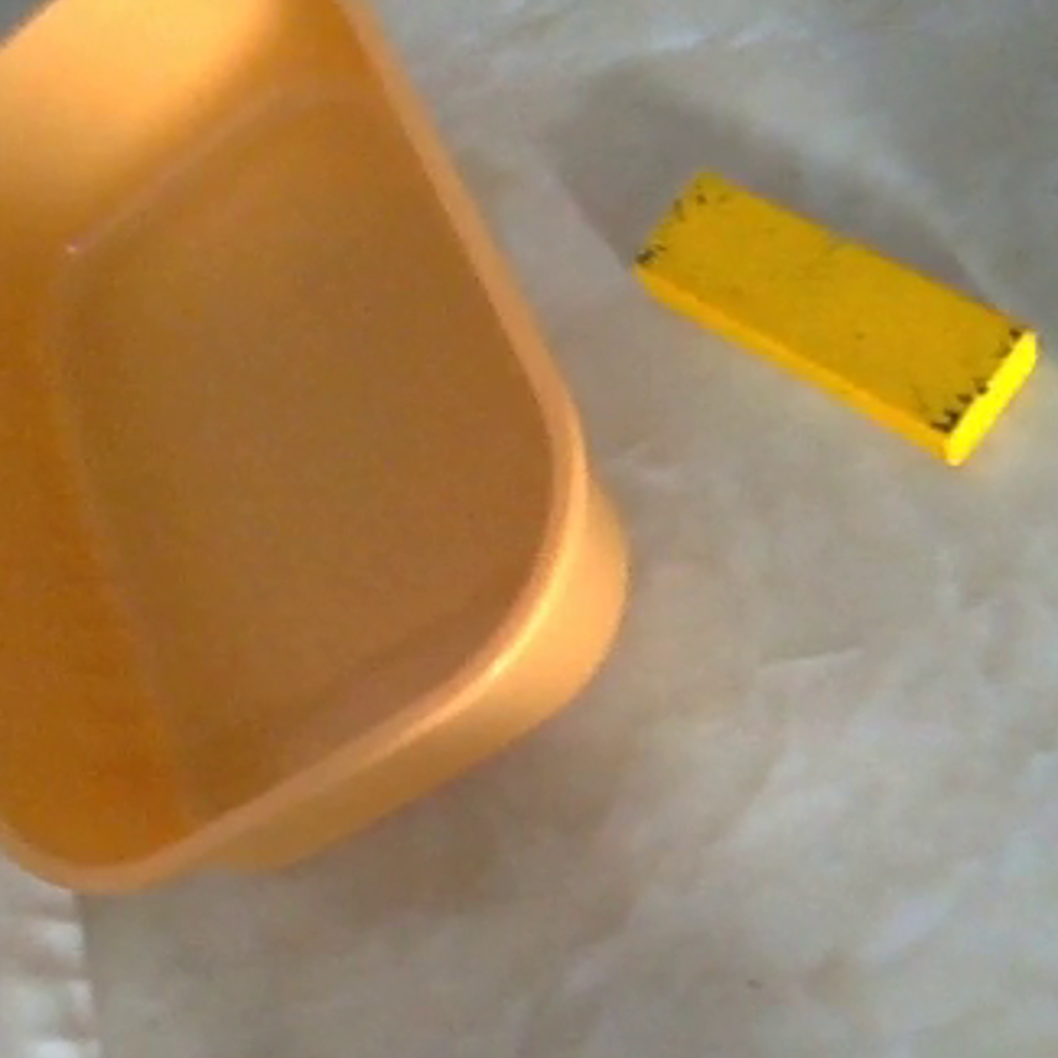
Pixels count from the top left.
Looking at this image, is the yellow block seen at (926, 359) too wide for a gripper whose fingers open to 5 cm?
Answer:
No
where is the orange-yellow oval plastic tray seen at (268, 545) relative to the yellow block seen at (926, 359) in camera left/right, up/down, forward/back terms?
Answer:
Left: 15.2 cm, down: 3.1 cm, forward: 8.1 cm
